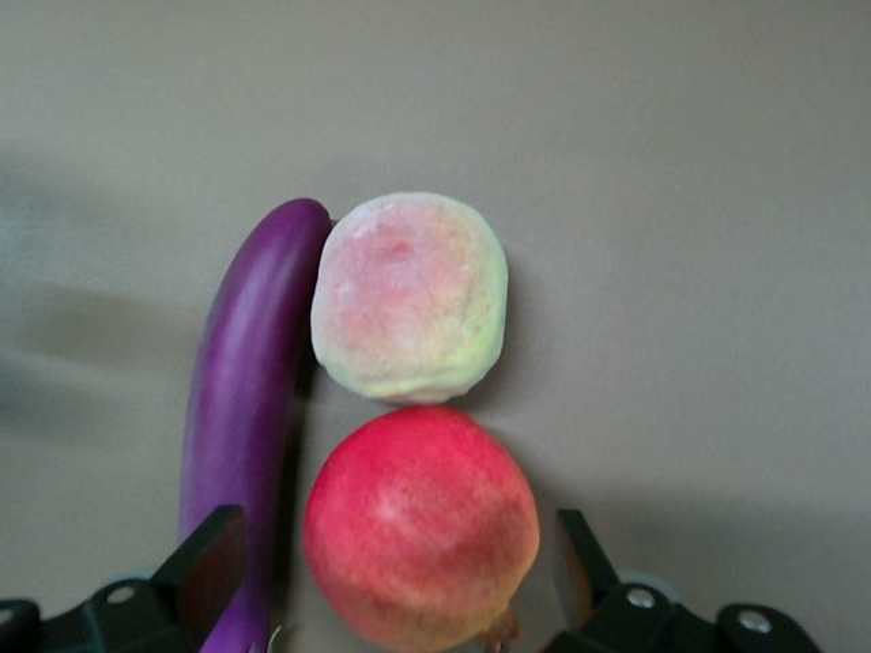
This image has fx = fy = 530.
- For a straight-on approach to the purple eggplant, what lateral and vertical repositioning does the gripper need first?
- 6.5 centimetres to the left and 2.7 centimetres up.
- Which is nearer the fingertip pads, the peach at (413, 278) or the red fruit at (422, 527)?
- The red fruit.
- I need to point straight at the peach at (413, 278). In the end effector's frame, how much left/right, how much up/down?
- 0.3 centimetres to the right and 7.5 centimetres up.
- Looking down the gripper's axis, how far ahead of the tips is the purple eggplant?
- Roughly 4.3 centimetres.
